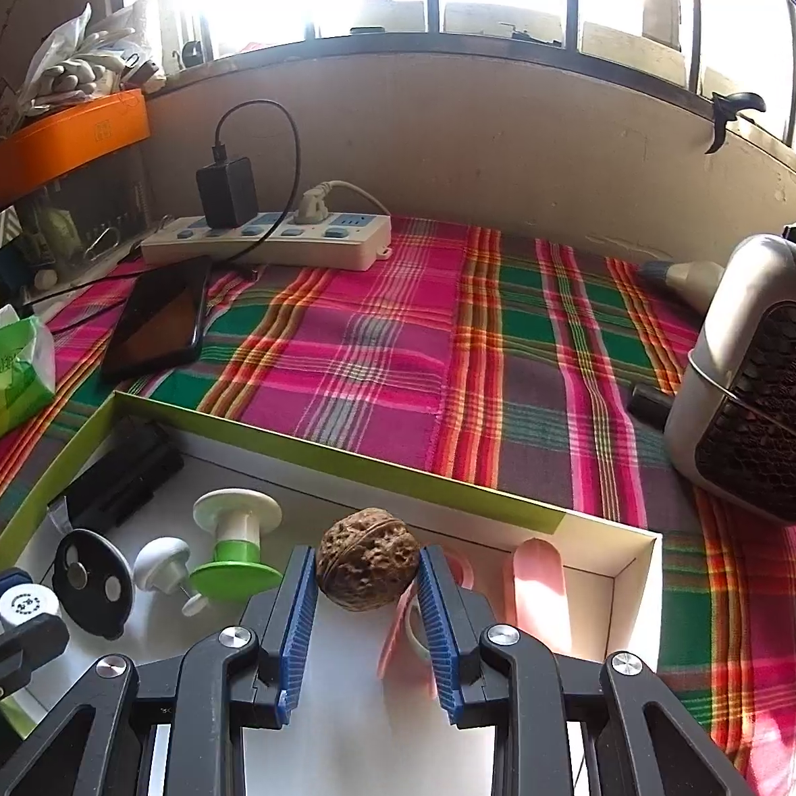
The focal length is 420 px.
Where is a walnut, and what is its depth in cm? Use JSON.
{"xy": [367, 555], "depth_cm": 10.8}
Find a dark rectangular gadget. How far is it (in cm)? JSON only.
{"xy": [161, 324], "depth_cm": 26.2}
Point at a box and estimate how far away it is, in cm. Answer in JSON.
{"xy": [367, 784], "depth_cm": 10.3}
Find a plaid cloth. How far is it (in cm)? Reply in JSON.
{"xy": [484, 358], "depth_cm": 23.2}
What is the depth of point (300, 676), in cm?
8.3
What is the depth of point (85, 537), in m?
0.136
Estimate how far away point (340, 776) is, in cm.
10.5
